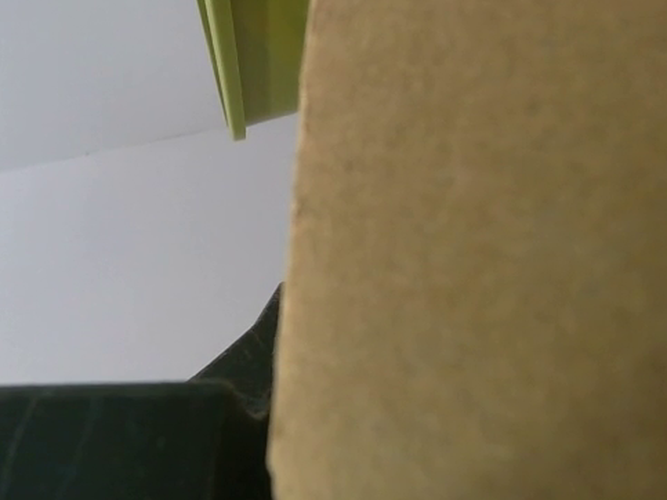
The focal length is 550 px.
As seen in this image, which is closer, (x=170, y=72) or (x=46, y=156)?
(x=170, y=72)

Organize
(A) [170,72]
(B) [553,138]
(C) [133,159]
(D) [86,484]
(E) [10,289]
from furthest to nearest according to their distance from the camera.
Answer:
(C) [133,159] > (E) [10,289] > (A) [170,72] > (B) [553,138] > (D) [86,484]

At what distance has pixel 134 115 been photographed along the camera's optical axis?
0.77 metres

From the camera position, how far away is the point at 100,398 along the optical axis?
0.110 feet

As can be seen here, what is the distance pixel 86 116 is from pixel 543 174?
79.0cm

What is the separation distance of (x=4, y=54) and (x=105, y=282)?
33.3 cm

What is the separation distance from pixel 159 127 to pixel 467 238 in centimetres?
82.6

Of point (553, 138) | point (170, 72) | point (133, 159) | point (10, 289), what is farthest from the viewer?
point (133, 159)

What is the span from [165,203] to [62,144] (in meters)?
0.17

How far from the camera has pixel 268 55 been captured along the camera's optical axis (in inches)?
12.17

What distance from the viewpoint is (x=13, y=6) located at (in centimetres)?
52.9

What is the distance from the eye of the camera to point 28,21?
0.55 metres

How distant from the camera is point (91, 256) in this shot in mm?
788

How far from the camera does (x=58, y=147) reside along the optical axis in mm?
783

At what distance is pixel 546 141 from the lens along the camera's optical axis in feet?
0.18

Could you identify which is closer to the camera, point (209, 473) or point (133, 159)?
point (209, 473)

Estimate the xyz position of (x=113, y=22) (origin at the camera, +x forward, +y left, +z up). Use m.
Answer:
(0.591, 0.248, 0.256)

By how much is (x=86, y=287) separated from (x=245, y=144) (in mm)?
324

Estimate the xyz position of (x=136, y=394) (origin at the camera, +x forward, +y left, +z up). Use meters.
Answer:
(0.034, 0.012, -0.009)

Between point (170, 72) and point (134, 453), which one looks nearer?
point (134, 453)

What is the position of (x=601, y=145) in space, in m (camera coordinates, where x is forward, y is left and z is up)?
(0.055, -0.027, 0.010)

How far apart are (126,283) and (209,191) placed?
0.608ft

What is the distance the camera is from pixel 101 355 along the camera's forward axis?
75.0 centimetres
